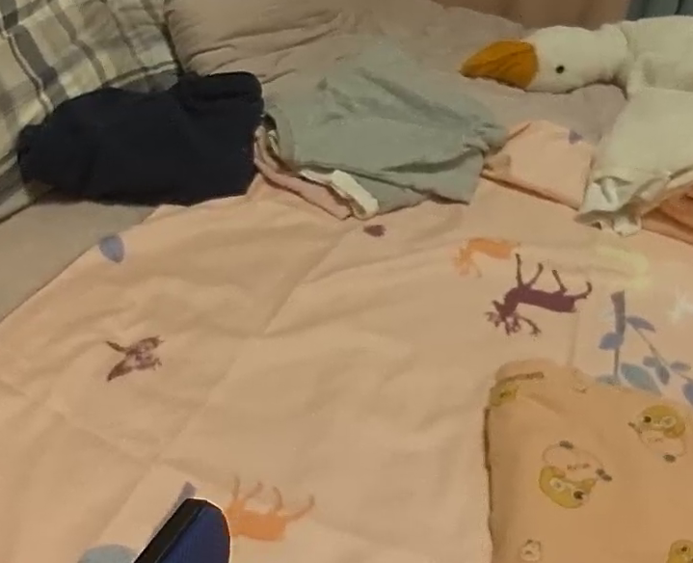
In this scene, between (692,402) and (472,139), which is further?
(472,139)

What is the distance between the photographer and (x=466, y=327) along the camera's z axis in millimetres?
490

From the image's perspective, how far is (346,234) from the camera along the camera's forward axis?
0.60 meters

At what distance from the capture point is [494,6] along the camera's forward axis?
1.39 metres

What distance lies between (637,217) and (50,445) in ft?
2.14

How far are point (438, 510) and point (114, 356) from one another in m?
0.28

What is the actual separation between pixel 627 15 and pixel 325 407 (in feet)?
4.33

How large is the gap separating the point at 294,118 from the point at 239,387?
392mm

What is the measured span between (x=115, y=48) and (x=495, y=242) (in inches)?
24.50

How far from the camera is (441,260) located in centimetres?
56.4

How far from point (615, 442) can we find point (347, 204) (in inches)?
15.66

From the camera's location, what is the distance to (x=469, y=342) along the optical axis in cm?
47.3

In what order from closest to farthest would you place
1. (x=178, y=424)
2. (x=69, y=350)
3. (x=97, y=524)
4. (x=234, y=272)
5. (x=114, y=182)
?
(x=97, y=524)
(x=178, y=424)
(x=69, y=350)
(x=234, y=272)
(x=114, y=182)

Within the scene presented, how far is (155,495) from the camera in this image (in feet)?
1.12

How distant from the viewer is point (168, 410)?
15.76 inches

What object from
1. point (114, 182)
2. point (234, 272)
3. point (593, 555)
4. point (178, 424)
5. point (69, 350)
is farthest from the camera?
point (114, 182)

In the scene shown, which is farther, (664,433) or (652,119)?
(652,119)

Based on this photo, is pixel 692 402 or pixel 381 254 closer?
pixel 692 402

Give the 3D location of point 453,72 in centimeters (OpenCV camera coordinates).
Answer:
(17.0, -36.0, 96.4)

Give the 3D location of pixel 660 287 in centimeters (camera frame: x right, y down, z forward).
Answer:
(32.0, 0.3, 54.9)

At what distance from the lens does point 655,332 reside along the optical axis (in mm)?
491

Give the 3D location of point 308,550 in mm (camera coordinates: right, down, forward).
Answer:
(-27, 150, 312)

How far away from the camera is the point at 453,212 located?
66.7 centimetres
